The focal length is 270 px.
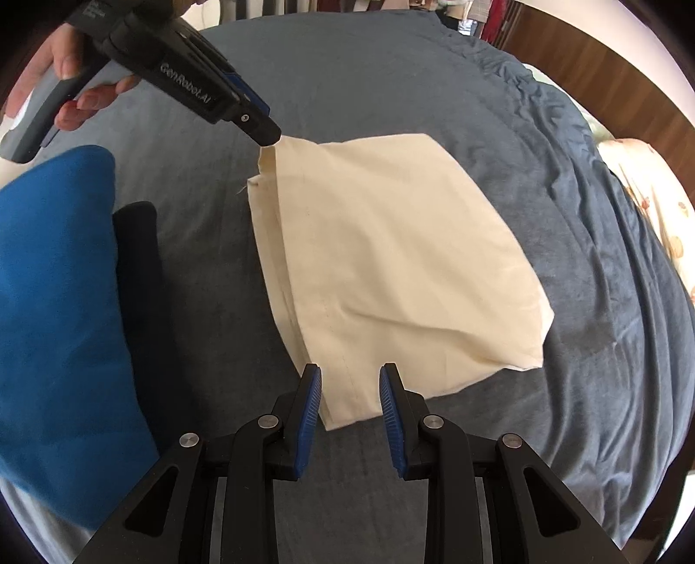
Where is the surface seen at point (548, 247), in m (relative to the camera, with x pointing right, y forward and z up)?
(0.218, 0.232, 0.056)

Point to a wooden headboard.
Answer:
[586, 57]

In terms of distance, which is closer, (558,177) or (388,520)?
(388,520)

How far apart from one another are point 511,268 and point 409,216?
9.7 centimetres

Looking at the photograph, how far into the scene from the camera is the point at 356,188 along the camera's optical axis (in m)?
0.193

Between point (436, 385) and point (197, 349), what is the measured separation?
0.152 m

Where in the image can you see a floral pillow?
(651, 195)

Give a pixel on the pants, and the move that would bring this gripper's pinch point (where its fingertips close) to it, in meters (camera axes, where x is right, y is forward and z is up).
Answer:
[390, 252], offset (0.026, 0.045, 0.067)

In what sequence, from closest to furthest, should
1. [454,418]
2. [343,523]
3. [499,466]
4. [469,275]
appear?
[499,466] < [343,523] < [454,418] < [469,275]

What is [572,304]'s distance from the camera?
0.206 metres

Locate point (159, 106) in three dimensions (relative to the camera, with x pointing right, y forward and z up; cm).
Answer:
(-30.5, 25.9, 30.7)

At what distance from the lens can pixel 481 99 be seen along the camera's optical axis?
0.364 m

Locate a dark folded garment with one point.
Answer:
(139, 282)

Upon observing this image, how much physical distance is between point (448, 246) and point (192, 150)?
269 mm

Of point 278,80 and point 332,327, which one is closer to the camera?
point 332,327

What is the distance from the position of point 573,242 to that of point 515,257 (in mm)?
146

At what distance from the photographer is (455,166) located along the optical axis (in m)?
0.234

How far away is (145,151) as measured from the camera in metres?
0.214

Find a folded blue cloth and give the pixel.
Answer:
[56,304]

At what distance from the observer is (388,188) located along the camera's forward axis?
0.202 metres

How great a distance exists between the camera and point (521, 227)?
9.20 inches

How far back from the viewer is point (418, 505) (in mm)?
128
